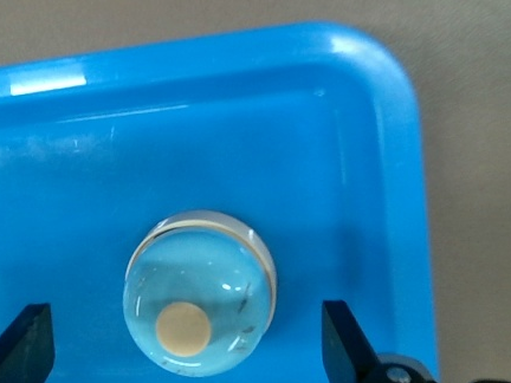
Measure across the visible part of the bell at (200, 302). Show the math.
Physical span ≈ 6.4 cm
Edge pixels: (200, 211), (200, 376)
Span in the image = 376 - 211 = 165 px
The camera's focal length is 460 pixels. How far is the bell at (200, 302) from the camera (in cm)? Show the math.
Distance from the camera = focal length × physical span / span in the image = 460 × 6.4 / 165 = 17.8 cm
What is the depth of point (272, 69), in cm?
15.9
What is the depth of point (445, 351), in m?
0.198
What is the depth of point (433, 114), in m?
0.186
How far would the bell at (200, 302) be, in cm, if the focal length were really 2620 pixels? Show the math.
Distance from the camera = focal length × physical span / span in the image = 2620 × 6.4 / 165 = 101.6 cm
